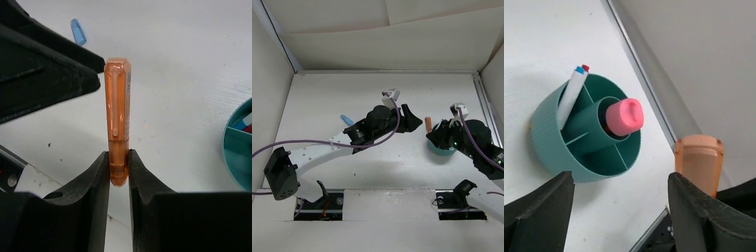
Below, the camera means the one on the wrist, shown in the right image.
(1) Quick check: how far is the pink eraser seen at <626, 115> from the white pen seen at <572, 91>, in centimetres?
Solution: The distance from the pink eraser seen at <626, 115> to the white pen seen at <572, 91> is 8.0 centimetres.
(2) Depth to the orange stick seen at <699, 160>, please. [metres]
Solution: From the viewpoint of this photo, the orange stick seen at <699, 160> is 0.154 metres away.
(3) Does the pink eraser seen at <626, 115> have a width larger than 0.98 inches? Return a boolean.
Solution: true
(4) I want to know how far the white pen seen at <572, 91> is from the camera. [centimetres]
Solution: The camera sees the white pen seen at <572, 91> at a depth of 34.9 centimetres.
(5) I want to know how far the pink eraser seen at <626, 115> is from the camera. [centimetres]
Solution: Relative to the camera, the pink eraser seen at <626, 115> sits at a depth of 32.8 centimetres.
